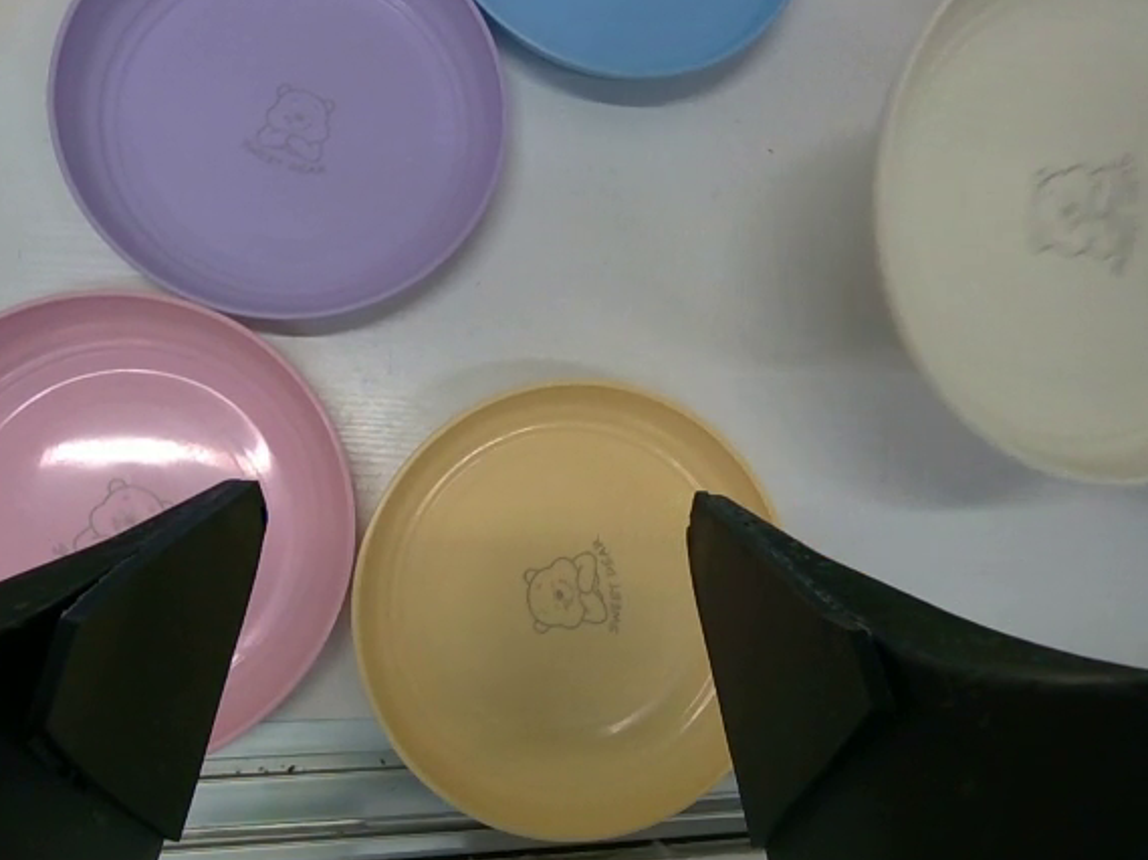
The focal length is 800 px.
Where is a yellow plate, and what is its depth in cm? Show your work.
Pixel: (531, 642)
Edges: (516, 833), (588, 384)
Size in the image = sqrt((588 - 516)^2 + (833 - 384)^2) = 455 px
Actual size ≈ 19.9 cm
Distance = focal length * actual size / size in the image = 800 * 19.9 / 455 = 35.0 cm
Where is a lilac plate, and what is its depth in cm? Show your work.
Pixel: (281, 112)
Edges: (53, 122), (503, 122)
Size in the image = 503 - 53 = 450 px
Actual size ≈ 19.8 cm
Distance = focal length * actual size / size in the image = 800 * 19.8 / 450 = 35.2 cm
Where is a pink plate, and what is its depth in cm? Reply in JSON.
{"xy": [73, 414], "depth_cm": 33.9}
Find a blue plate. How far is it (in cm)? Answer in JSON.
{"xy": [616, 1], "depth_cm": 40.5}
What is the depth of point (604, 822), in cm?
33.8
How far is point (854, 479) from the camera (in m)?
0.40
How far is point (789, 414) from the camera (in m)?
0.40
